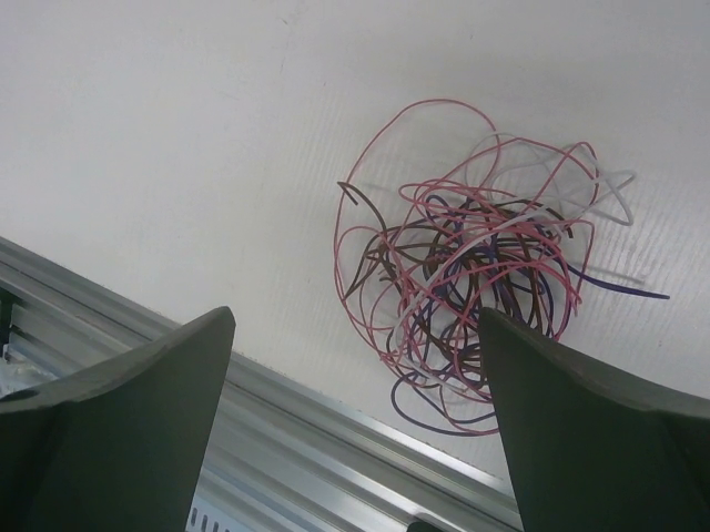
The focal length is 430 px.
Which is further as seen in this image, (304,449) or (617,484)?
(304,449)

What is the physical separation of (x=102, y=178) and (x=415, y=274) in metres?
0.27

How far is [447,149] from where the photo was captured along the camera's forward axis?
0.817 ft

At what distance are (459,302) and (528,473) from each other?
14.5cm

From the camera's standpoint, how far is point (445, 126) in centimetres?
24.8

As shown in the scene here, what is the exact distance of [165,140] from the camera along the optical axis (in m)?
0.32

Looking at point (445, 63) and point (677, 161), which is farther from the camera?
point (445, 63)

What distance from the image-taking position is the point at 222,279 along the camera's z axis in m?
0.32

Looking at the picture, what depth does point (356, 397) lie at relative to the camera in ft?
0.95

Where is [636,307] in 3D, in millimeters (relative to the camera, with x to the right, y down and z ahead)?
(142, 23, 225)

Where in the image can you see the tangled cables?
(478, 288)

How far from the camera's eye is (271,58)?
283 mm

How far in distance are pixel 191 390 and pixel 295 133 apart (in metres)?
0.21

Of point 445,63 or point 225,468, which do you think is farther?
point 225,468

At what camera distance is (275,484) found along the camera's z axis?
320mm

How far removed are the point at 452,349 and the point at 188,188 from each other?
219 millimetres

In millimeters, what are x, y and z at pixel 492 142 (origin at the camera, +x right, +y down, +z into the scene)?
(71, -67, 240)

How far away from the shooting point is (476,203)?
24.6 cm
